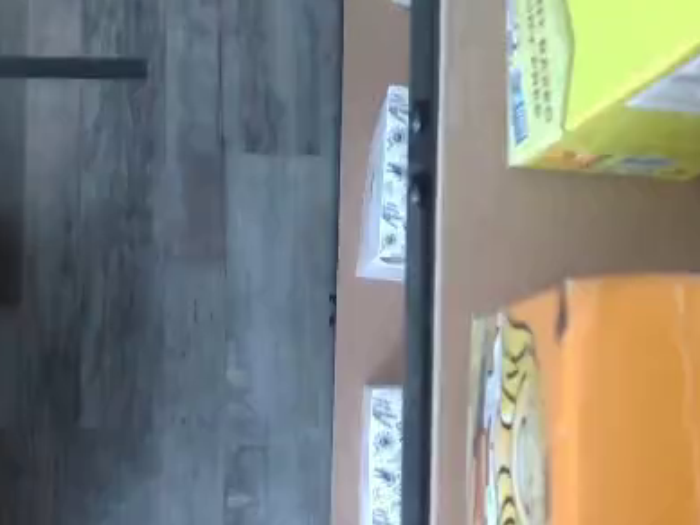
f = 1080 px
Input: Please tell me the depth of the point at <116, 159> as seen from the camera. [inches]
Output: 39.5 inches
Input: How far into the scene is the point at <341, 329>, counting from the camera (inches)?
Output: 36.9 inches
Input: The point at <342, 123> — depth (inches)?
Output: 37.4 inches
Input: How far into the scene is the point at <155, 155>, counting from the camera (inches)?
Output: 39.6 inches
